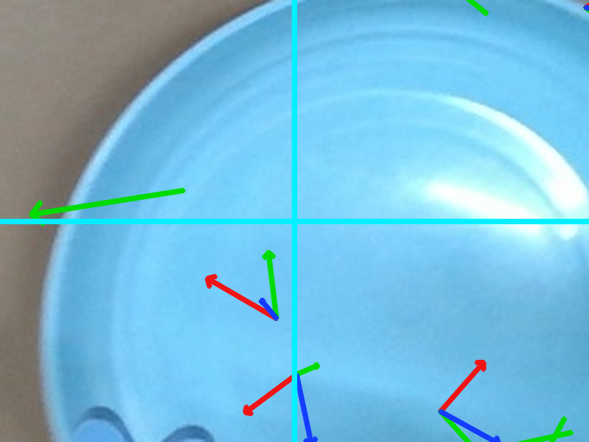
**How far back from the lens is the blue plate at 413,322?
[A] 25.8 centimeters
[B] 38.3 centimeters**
[A] 25.8 centimeters

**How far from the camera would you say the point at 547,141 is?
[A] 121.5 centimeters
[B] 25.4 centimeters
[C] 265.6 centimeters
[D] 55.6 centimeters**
[B] 25.4 centimeters

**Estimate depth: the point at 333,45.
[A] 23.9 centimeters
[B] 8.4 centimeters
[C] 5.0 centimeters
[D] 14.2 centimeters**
[A] 23.9 centimeters

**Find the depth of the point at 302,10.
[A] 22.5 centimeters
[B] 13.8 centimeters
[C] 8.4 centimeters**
[A] 22.5 centimeters

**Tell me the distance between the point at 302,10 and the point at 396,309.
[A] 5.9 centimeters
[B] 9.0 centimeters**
[B] 9.0 centimeters

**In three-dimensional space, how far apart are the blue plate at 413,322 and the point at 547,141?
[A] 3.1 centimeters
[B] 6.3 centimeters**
[B] 6.3 centimeters

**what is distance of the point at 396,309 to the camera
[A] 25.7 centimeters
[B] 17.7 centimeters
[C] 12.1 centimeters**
[A] 25.7 centimeters

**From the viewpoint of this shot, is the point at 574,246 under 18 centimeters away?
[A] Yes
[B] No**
[B] No

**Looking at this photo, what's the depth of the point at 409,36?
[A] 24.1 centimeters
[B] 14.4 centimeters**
[A] 24.1 centimeters

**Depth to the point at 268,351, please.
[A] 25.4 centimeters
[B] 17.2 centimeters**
[A] 25.4 centimeters

